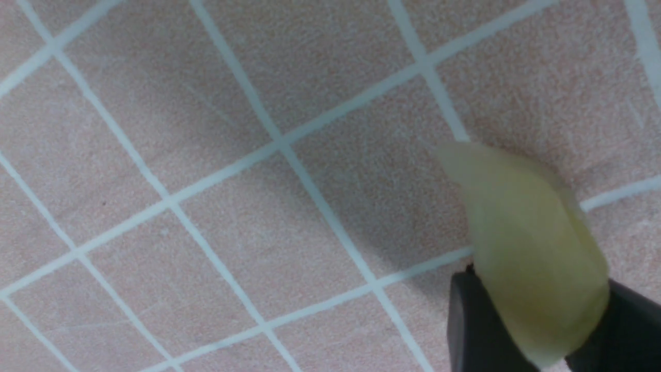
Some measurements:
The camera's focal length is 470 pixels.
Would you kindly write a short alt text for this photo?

A pale greenish, blurry object is held by dark gripper fingers above a tiled surface.

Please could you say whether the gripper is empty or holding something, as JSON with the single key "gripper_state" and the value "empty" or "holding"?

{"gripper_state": "holding"}

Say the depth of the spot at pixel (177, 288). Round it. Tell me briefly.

Estimated at 15cm.

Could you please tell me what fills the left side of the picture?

It is a pinkish-beige tiled surface with pale grout lines.

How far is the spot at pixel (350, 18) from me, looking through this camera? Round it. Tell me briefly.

Approximately 11cm.

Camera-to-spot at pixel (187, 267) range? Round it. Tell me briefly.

15cm.

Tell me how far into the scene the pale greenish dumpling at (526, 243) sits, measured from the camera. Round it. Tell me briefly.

Estimated at 10cm.

